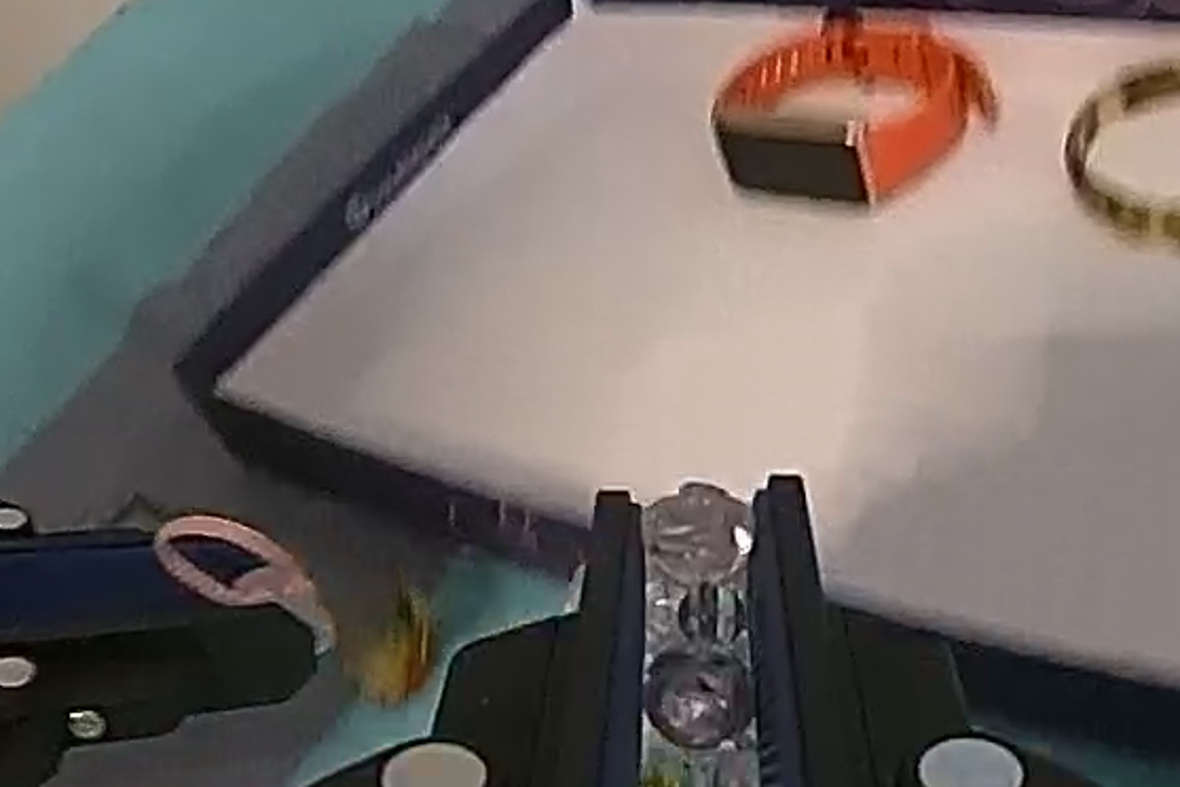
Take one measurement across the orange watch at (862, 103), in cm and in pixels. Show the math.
Real size ≈ 7.0 cm
Edge pixels: (730, 179), (958, 49)
Size in pixels = sqrt((958 - 730)^2 + (179 - 49)^2) = 262 px
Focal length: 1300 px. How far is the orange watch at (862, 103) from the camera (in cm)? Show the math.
Depth = focal length * real size / size in pixels = 1300 * 7.0 / 262 = 34.7 cm
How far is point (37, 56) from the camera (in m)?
0.968
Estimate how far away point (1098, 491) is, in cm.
23.6
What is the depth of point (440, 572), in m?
0.271
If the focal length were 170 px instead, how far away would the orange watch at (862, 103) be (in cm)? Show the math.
Depth = focal length * real size / size in pixels = 170 * 7.0 / 262 = 4.5 cm
